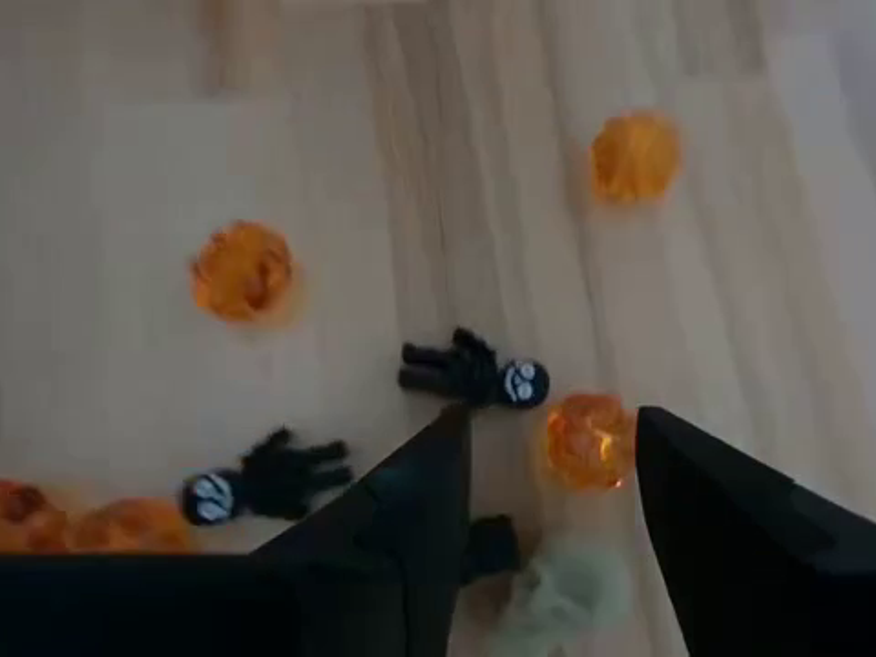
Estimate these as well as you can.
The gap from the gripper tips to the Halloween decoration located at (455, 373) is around 0.04 meters.
